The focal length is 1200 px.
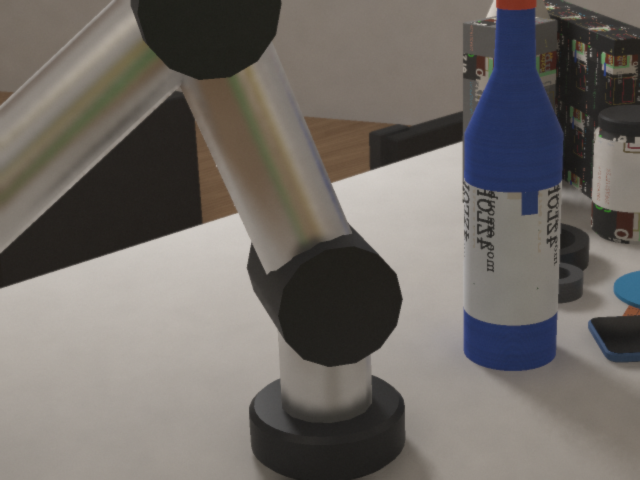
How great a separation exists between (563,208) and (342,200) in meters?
0.251

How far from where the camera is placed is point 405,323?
105.5cm

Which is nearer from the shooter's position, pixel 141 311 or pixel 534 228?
pixel 534 228

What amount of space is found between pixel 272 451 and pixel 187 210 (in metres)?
2.177

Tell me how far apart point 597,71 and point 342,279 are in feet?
2.095

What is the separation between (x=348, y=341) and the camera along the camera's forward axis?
2.582ft

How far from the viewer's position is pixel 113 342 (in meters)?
1.040

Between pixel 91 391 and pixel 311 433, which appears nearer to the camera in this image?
pixel 311 433

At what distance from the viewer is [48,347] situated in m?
1.036

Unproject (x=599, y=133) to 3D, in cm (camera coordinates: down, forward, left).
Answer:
(-10.7, 120.7, -28.1)

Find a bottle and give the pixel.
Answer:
(512, 206)

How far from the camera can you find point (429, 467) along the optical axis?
827mm

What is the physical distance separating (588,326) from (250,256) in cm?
33.7

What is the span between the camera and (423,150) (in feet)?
10.241

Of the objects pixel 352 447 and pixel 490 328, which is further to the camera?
pixel 490 328

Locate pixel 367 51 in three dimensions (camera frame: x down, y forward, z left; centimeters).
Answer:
(-65.5, 417.3, -16.5)

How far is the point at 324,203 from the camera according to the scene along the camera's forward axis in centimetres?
77.3

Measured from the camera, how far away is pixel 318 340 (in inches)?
30.74
